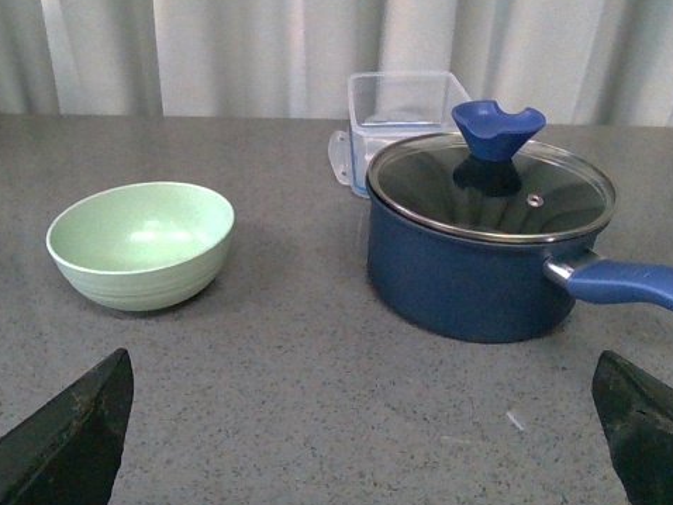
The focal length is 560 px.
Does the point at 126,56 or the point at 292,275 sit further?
the point at 126,56

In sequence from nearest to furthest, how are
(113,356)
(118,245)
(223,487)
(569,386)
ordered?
(113,356) → (223,487) → (569,386) → (118,245)

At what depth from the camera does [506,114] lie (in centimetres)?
37.9

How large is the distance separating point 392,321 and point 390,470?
0.12m

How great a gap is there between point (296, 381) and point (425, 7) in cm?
51.8

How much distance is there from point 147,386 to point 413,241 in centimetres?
19.0

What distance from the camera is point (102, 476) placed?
0.09 m

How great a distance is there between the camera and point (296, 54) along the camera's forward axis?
729 mm

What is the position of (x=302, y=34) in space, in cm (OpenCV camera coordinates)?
(-4.4, -27.9, 70.7)

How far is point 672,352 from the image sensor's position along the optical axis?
384 millimetres

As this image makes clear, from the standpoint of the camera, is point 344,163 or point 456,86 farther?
point 456,86

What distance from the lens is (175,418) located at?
0.32m

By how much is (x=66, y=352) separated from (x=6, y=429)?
0.07 metres

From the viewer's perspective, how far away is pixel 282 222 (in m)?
0.52

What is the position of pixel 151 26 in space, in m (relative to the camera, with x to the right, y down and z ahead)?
(-0.245, -0.300, 0.719)

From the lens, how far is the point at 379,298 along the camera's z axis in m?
0.42

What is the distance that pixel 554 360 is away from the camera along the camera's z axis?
37.4 cm

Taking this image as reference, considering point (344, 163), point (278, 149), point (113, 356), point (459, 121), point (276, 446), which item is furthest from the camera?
point (278, 149)

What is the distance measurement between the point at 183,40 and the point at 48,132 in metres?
0.22

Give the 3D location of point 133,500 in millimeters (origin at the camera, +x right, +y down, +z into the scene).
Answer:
(-102, 125, 278)

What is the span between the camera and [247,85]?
773mm

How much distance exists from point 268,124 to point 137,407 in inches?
19.46
